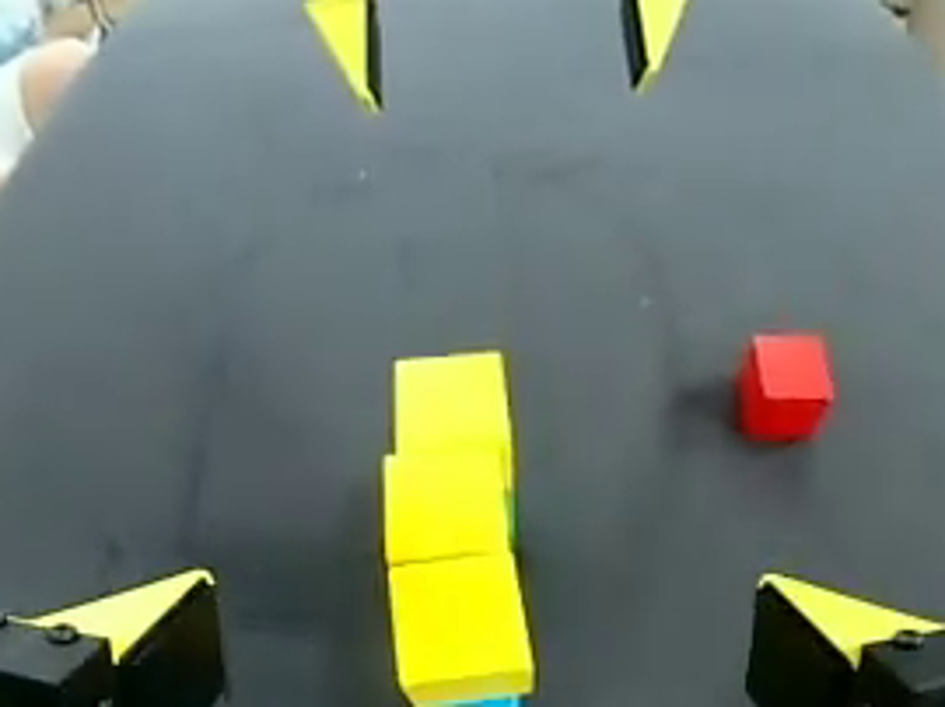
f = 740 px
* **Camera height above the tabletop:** 257 mm.
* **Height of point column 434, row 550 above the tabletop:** 88 mm.
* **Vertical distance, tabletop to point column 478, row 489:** 88 mm.
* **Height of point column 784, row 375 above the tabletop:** 30 mm.
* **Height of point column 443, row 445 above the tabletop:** 88 mm.
